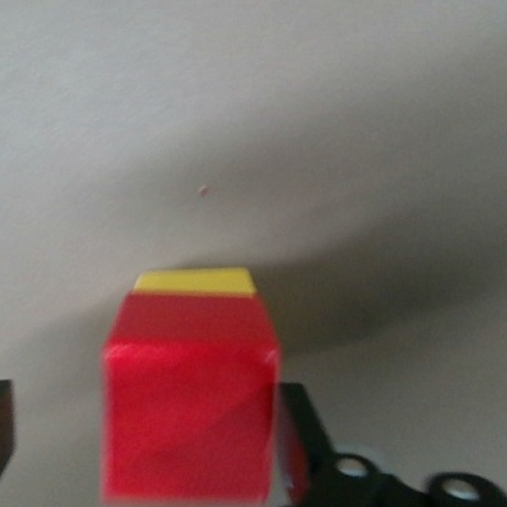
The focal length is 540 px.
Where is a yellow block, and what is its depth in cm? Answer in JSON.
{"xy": [207, 281], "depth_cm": 23.0}
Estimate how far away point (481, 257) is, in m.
0.248
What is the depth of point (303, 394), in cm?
14.4
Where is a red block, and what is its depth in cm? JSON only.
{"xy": [192, 362], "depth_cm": 15.4}
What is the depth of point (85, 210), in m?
0.249
